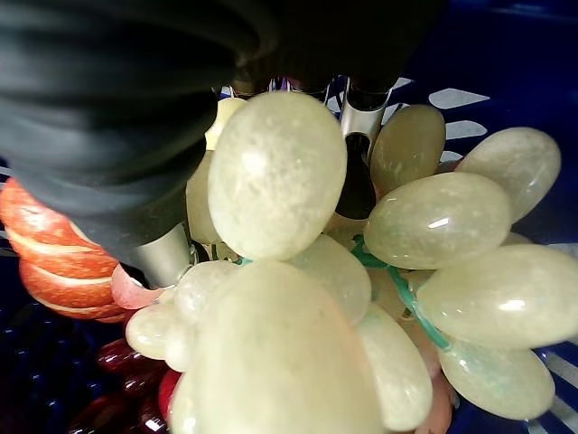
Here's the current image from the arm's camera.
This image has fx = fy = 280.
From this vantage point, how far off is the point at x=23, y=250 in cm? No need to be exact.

19 centimetres

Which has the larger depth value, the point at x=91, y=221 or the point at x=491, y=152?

the point at x=491, y=152

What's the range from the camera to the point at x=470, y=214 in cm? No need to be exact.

7 centimetres

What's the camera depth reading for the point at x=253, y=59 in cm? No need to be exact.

7 centimetres

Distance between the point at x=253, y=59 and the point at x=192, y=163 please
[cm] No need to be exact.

3 centimetres

